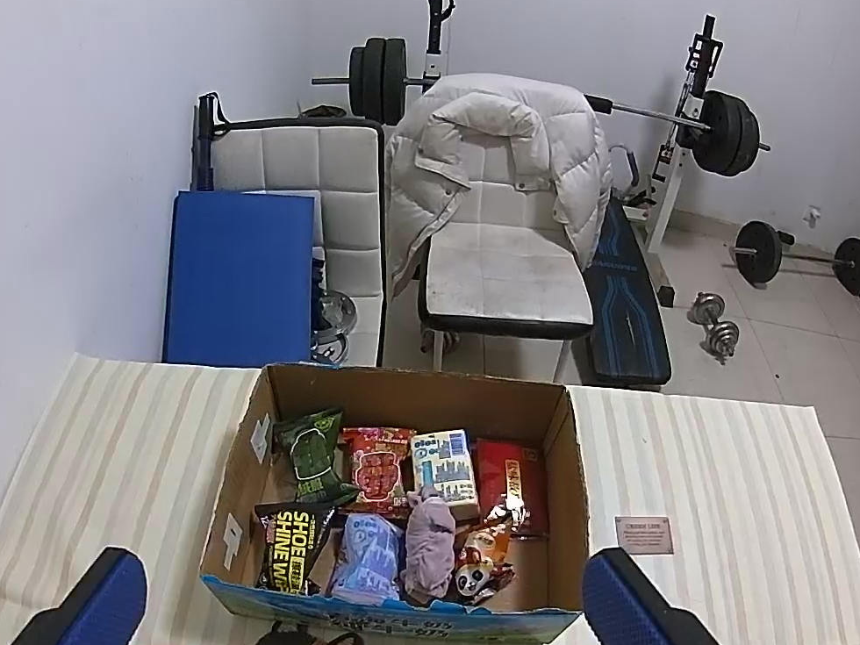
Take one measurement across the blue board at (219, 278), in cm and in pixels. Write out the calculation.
Physical span ≈ 28.3 cm
Endpoints: (169, 275), (310, 284)
Span in pixels = √((310 − 169)² + (284 − 275)²) = 141 px
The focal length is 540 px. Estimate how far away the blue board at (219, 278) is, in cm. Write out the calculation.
Depth = focal length × physical span ÷ span in pixels = 540 × 28.3 ÷ 141 = 108.4 cm
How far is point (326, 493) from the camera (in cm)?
53.3
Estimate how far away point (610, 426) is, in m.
0.630
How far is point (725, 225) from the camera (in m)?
2.052
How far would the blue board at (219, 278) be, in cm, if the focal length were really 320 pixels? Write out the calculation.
Depth = focal length × physical span ÷ span in pixels = 320 × 28.3 ÷ 141 = 64.2 cm
